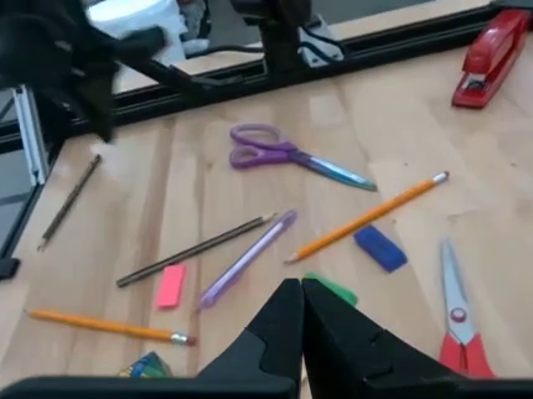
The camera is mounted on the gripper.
1. Which vertical edge of the frame is not the closest one to the thin pencil at (424, 186), right or left?
left
2. As a diptych made by cutting this image in two, which panel omits the thin pencil at (424, 186), left or right?
left
3. Sweeping your gaze from the left side of the picture, which of the pink eraser at (167, 298) or the dark pencil at (255, 222) would you notice later?
the dark pencil
4. If the photo were rotated 90 degrees clockwise, which would be further left: the purple pen at (221, 285) or the dark pencil at (255, 222)?
the purple pen
